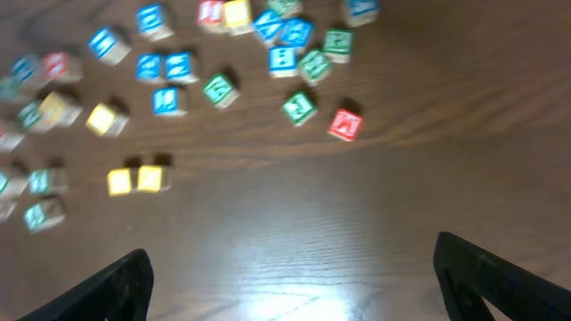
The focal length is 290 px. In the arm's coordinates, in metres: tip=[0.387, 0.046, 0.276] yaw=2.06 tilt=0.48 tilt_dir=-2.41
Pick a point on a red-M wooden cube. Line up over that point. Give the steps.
Red-M wooden cube: at (343, 128)
Spot straight below the gripper: (311, 194)
Gap right in the image ≈ 0.040 m
Gap up in the image ≈ 0.080 m
Image right, in the arm's axes = (cos(yaw), sin(yaw)) = (cos(2.06), sin(2.06)) = (-0.470, 0.883)
Image up, in the arm's axes = (-sin(yaw), cos(yaw)) = (-0.883, -0.470)
Move = gap right * image right + gap up * image up = 0.040 * (-0.470, 0.883) + 0.080 * (-0.883, -0.470) = (-0.089, -0.002) m
Goal = tip + move = (0.387, 0.046) + (-0.089, -0.002) = (0.298, 0.044) m
Length of the move = sqrt((-0.089)^2 + (-0.002)^2) = 0.089 m
Lined up already (within 0.02 m)? 0.089 >= 0.02, so no
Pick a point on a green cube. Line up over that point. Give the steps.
Green cube: at (300, 110)
Spot straight below the gripper: (311, 194)
Gap right in the image ≈ -0.012 m
Gap up in the image ≈ 0.103 m
Image right, in the arm's axes = (cos(yaw), sin(yaw)) = (cos(2.06), sin(2.06)) = (-0.470, 0.883)
Image up, in the arm's axes = (-sin(yaw), cos(yaw)) = (-0.883, -0.470)
Move = gap right * image right + gap up * image up = -0.012 * (-0.470, 0.883) + 0.103 * (-0.883, -0.470) = (-0.085, -0.059) m
Goal = tip + move = (0.387, 0.046) + (-0.085, -0.059) = (0.302, -0.013) m
Length of the move = sqrt((-0.085)^2 + (-0.059)^2) = 0.103 m
Lined up already (within 0.02 m)? 0.103 >= 0.02, so no
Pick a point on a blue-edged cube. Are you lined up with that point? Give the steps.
Blue-edged cube: at (167, 96)
Spot straight below the gripper: (311, 194)
Gap right in the image ≈ -0.182 m
Gap up in the image ≈ 0.124 m
Image right, in the arm's axes = (cos(yaw), sin(yaw)) = (cos(2.06), sin(2.06)) = (-0.470, 0.883)
Image up, in the arm's axes = (-sin(yaw), cos(yaw)) = (-0.883, -0.470)
Move = gap right * image right + gap up * image up = -0.182 * (-0.470, 0.883) + 0.124 * (-0.883, -0.470) = (-0.024, -0.219) m
Goal = tip + move = (0.387, 0.046) + (-0.024, -0.219) = (0.363, -0.173) m
Length of the move = sqrt((-0.024)^2 + (-0.219)^2) = 0.220 m
Lined up (within 0.02 m)? 0.220 >= 0.02, so no
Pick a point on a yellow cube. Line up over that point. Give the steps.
Yellow cube: at (119, 184)
Spot straight below the gripper: (311, 194)
Gap right in the image ≈ -0.250 m
Gap up in the image ≈ 0.012 m
Image right, in the arm's axes = (cos(yaw), sin(yaw)) = (cos(2.06), sin(2.06)) = (-0.470, 0.883)
Image up, in the arm's axes = (-sin(yaw), cos(yaw)) = (-0.883, -0.470)
Move = gap right * image right + gap up * image up = -0.250 * (-0.470, 0.883) + 0.012 * (-0.883, -0.470) = (0.107, -0.226) m
Goal = tip + move = (0.387, 0.046) + (0.107, -0.226) = (0.494, -0.180) m
Length of the move = sqrt(0.107^2 + (-0.226)^2) = 0.250 m
Lined up already (within 0.02 m)? 0.250 >= 0.02, so no
